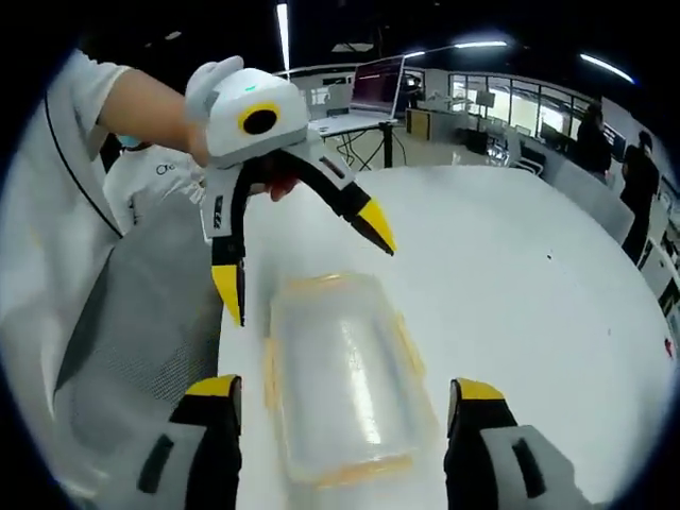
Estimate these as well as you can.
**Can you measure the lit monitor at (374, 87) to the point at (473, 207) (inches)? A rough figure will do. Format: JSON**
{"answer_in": 23}

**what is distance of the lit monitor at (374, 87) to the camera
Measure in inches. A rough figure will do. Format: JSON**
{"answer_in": 24}

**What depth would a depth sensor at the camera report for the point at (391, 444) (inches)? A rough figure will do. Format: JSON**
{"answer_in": 6}

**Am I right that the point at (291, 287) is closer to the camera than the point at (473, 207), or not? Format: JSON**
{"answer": true}

